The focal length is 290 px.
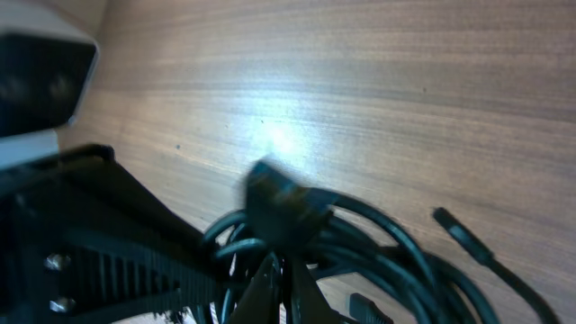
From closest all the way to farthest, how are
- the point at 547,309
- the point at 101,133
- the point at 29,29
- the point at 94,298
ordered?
the point at 29,29 < the point at 94,298 < the point at 547,309 < the point at 101,133

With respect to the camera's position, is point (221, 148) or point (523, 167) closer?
point (523, 167)

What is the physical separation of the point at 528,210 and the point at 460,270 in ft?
0.29

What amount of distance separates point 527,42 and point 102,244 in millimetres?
411

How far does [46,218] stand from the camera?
0.338 feet

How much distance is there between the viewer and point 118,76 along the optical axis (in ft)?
2.32

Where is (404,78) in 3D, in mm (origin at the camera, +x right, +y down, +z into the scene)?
(149, -103, 363)

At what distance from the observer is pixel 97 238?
108mm

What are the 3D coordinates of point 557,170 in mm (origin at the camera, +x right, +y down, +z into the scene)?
(260, 9, 276)

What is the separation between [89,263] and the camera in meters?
0.11

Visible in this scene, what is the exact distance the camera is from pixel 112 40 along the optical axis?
75.7 centimetres

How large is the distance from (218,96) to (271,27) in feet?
0.49

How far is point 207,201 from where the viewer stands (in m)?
0.49

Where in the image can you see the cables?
(360,247)

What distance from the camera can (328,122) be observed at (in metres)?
0.40

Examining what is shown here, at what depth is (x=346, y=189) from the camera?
37.5 centimetres

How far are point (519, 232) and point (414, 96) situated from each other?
0.589 ft

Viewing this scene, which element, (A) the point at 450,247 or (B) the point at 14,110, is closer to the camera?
(B) the point at 14,110
